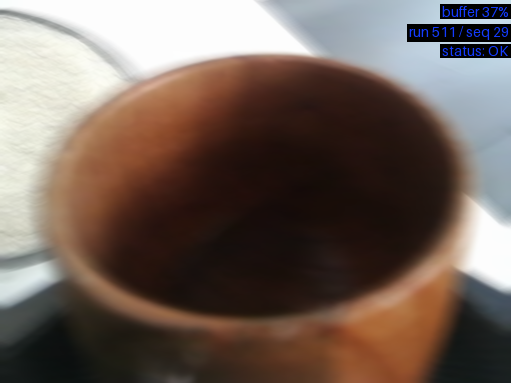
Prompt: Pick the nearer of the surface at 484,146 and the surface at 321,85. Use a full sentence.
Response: For the surface at 484,146 versus the surface at 321,85, closer to the camera is the surface at 321,85.

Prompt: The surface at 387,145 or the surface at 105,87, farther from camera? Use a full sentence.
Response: Between the surface at 387,145 and the surface at 105,87, the greater distance from the camera belongs to the surface at 105,87.

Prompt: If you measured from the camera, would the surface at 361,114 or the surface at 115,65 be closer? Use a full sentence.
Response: Comparing the surface at 361,114 with the surface at 115,65, the nearer to the camera is the surface at 361,114.

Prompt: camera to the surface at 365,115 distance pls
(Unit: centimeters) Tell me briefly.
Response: The surface at 365,115 is at a depth of 9.5 cm.

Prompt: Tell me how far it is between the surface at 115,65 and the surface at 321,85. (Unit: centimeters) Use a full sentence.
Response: The distance of the surface at 115,65 from the surface at 321,85 is about 30.7 cm.

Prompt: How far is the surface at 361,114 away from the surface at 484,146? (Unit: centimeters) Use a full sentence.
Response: The surface at 361,114 and the surface at 484,146 sit about 65.5 cm from each other.

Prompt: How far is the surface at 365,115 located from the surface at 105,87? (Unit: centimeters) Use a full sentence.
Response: The vector from the surface at 365,115 to the surface at 105,87 has a length of 29.9 cm.

